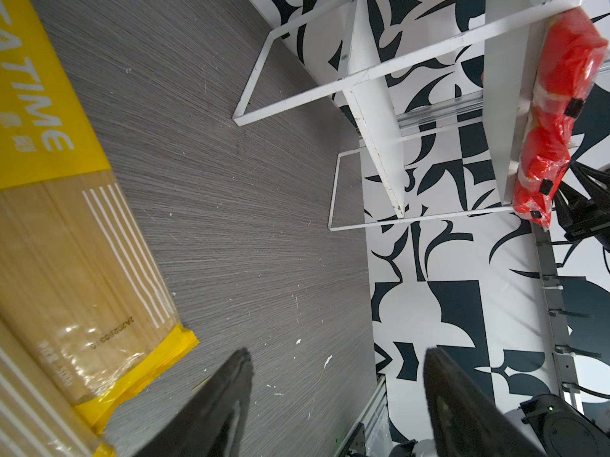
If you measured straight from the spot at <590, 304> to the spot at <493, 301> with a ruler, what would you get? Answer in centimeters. 19.4
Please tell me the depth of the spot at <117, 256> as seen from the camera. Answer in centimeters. 20.7
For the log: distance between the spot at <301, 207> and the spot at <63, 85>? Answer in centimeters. 32.4
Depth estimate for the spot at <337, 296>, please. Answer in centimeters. 55.7
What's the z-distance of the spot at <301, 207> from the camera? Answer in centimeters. 46.9
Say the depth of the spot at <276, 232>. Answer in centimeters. 40.1
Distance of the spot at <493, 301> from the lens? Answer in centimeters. 62.7
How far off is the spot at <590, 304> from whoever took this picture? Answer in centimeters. 52.0
